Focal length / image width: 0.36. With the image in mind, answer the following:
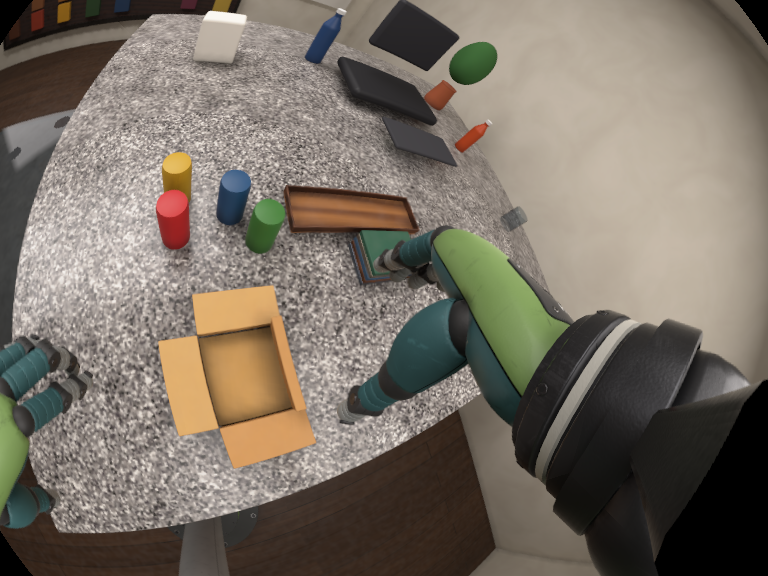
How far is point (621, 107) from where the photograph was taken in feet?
2.60

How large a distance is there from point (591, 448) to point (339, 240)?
53.8cm

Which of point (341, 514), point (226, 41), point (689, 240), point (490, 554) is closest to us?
point (226, 41)

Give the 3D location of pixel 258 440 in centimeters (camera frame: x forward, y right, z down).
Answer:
(30.6, -17.1, 20.8)

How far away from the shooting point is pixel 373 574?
1.05 metres

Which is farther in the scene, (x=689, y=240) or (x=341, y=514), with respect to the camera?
(x=341, y=514)

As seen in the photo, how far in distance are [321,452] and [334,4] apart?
3.96 meters

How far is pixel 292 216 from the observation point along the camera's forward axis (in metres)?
0.47

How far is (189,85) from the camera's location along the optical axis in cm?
44.1

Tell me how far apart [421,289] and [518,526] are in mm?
2325

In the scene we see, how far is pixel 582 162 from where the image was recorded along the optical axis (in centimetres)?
106.0

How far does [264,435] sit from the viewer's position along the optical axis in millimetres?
314

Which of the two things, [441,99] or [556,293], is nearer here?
[441,99]

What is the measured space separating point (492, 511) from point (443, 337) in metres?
2.59

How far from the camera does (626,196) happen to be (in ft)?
2.98

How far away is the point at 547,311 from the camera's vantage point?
79mm

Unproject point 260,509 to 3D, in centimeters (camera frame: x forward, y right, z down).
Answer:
(96.5, -62.5, 112.0)

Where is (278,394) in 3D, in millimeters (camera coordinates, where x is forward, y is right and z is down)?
(369, -158, 160)

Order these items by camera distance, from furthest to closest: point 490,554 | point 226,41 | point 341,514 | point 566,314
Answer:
point 490,554 > point 341,514 > point 226,41 > point 566,314

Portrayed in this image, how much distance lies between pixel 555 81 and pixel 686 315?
142.1 cm

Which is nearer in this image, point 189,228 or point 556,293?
point 189,228

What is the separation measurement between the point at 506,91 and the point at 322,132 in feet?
4.63

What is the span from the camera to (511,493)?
1.52 metres
